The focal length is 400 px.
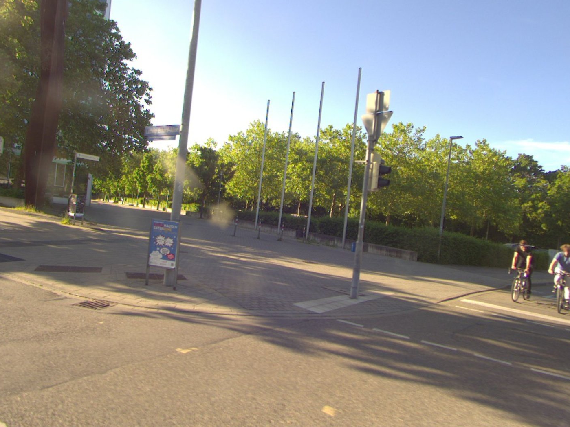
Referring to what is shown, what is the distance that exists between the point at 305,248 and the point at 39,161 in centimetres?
1498

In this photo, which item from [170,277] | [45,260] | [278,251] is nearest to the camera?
[170,277]

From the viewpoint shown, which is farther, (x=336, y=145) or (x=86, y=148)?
(x=336, y=145)

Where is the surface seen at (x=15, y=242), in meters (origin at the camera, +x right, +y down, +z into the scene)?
(-7.72, 0.80, 11.17)

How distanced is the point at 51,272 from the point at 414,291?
9086mm

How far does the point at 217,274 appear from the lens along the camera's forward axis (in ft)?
32.4

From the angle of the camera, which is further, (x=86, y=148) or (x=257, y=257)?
(x=86, y=148)

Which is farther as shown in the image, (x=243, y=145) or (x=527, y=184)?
(x=527, y=184)

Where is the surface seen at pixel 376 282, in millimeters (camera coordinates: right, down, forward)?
(2737, 2002, 12205)

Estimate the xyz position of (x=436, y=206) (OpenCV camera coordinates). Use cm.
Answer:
(1527, -67, 4140)

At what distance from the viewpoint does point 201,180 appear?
3928 cm

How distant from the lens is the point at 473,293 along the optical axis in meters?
12.6

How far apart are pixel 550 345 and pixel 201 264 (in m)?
8.02

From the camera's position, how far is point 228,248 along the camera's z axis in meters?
16.3

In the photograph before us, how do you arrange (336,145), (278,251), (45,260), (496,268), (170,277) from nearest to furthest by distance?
1. (170,277)
2. (45,260)
3. (278,251)
4. (496,268)
5. (336,145)

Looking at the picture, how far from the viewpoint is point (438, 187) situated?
43.7 meters

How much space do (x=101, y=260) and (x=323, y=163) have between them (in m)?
29.5

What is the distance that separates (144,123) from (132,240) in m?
18.5

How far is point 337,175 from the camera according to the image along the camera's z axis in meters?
40.4

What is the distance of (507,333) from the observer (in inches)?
304

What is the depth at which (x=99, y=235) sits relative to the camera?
1521cm

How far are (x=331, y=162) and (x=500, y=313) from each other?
28437 millimetres

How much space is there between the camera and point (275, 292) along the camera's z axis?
27.9 feet
